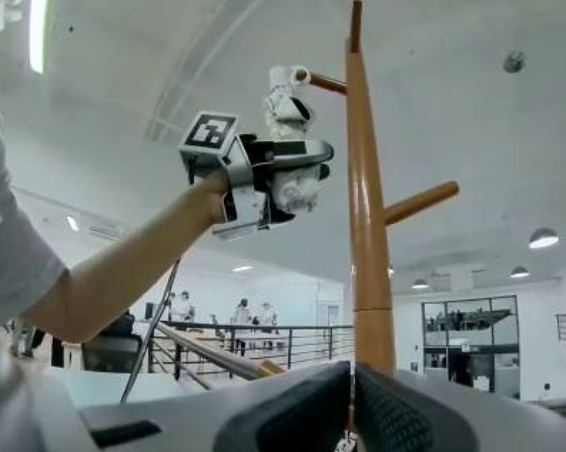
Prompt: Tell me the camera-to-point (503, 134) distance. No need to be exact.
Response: 1.8 m.

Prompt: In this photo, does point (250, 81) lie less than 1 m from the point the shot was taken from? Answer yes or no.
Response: No.

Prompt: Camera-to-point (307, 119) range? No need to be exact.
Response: 0.3 m.

